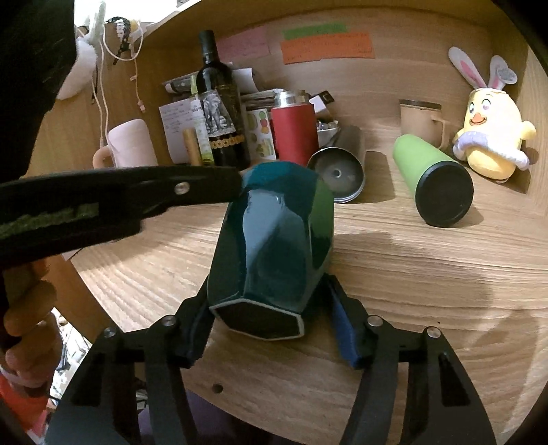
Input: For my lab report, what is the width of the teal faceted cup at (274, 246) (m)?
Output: 0.053 meters
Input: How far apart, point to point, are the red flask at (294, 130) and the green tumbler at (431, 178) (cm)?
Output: 18.1 centimeters
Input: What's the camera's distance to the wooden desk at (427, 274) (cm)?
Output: 11.9 centimeters
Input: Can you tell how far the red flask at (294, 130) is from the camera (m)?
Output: 0.257 meters
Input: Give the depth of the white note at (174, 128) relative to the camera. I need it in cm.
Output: 41.3 centimeters
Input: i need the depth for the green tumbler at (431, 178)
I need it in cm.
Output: 13.8 centimeters
